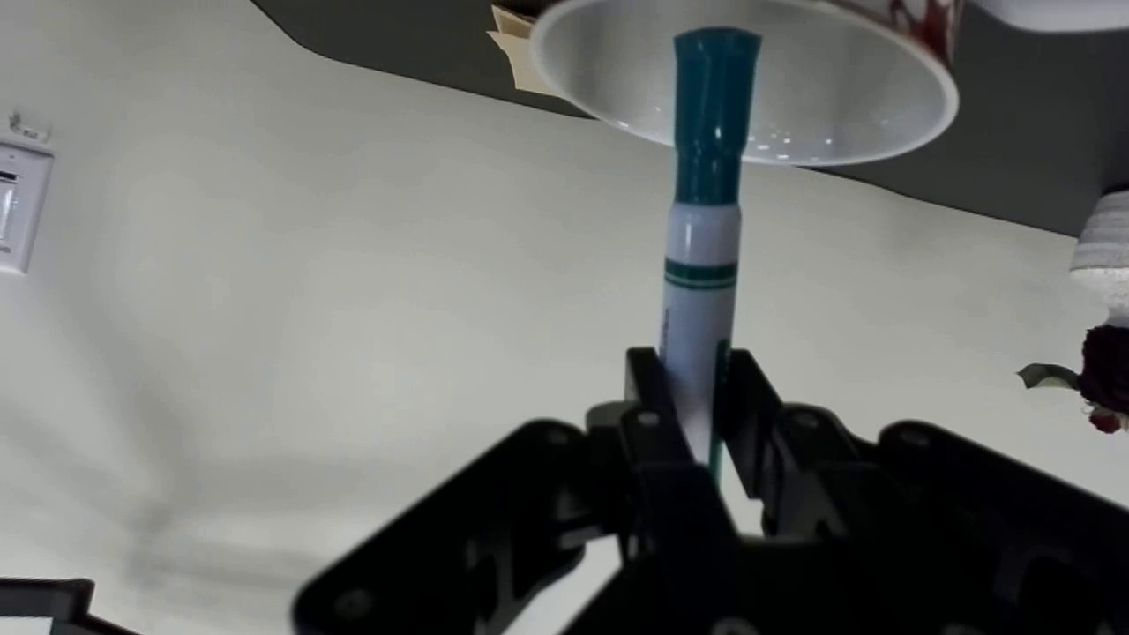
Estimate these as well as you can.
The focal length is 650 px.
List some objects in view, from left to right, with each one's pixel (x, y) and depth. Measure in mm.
1. white light switch: [24, 173]; 656 mm
2. beige paper piece: [512, 36]; 362 mm

